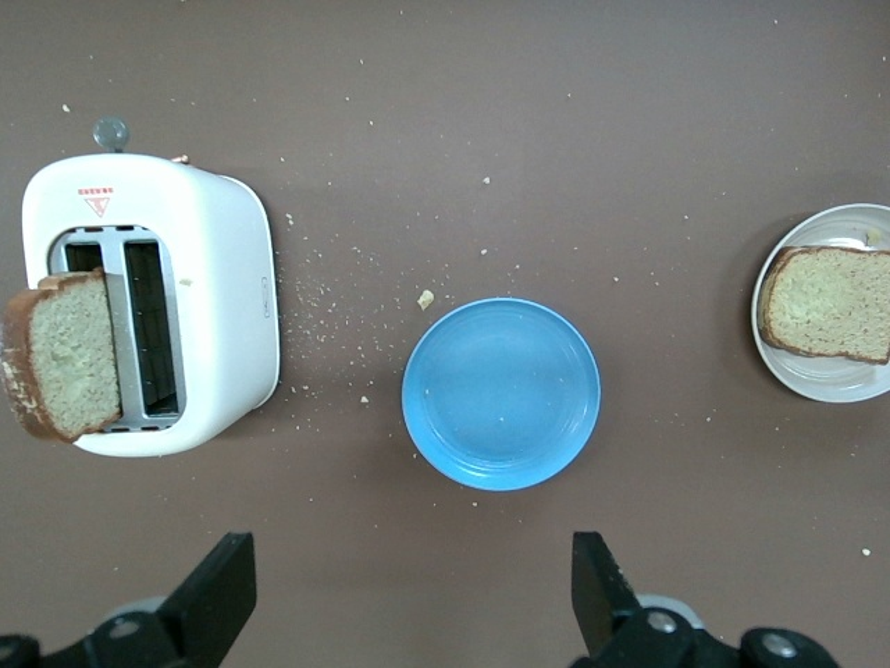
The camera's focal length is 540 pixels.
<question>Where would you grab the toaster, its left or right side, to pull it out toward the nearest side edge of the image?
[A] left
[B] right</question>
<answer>A</answer>
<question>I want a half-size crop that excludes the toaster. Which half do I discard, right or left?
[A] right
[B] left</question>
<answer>B</answer>
